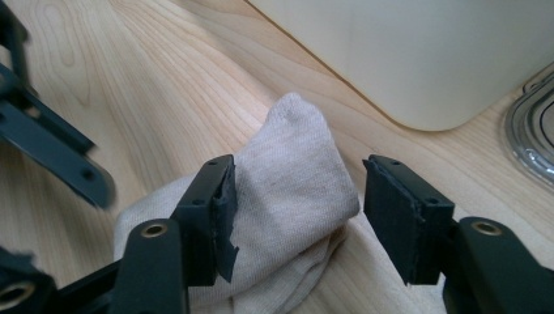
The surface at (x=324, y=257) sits 10.8 cm from the camera.
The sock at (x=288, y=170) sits 8.6 cm from the camera.
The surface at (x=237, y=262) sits 9.1 cm from the camera.
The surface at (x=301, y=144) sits 8.8 cm from the camera.
